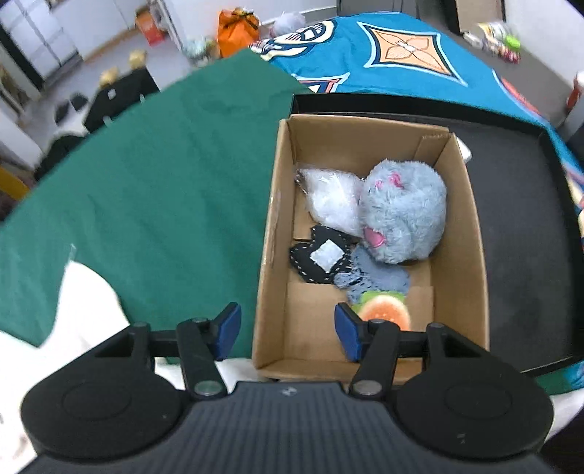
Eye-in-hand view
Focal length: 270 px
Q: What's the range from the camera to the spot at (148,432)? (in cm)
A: approximately 3.9 centimetres
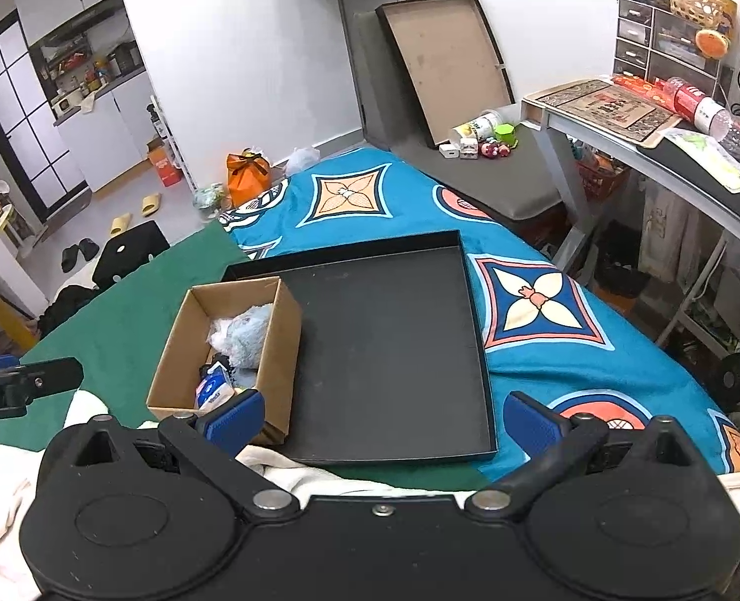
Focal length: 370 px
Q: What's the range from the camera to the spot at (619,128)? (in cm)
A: approximately 35.7 centimetres
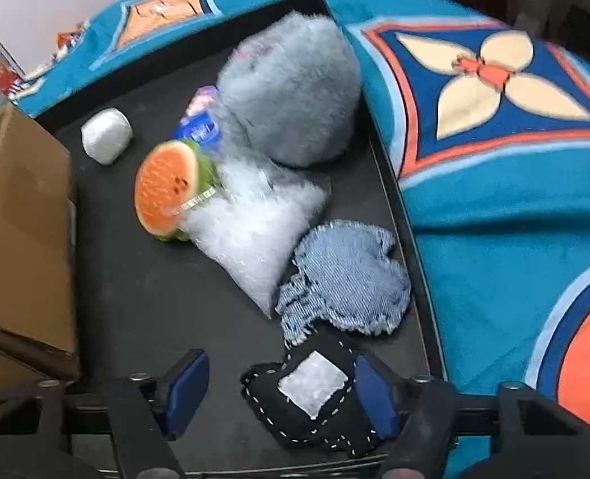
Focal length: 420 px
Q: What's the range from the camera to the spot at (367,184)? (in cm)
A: approximately 23.4 centimetres
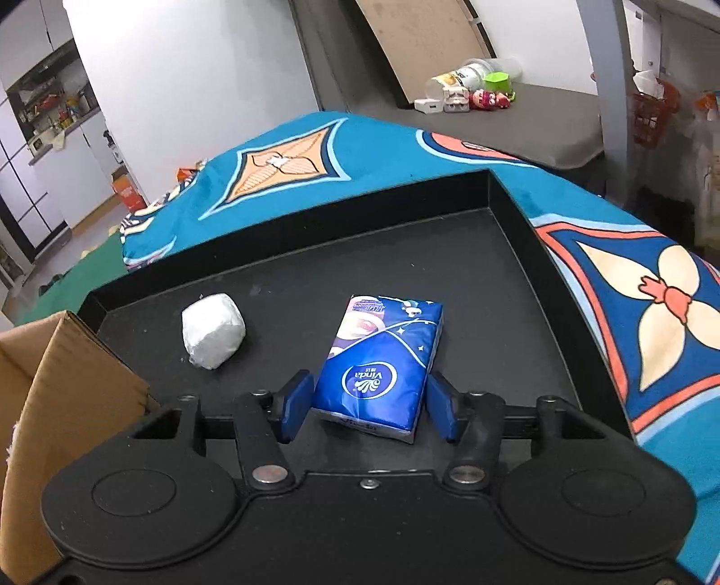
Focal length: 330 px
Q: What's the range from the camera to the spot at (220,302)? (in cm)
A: approximately 19.8 centimetres
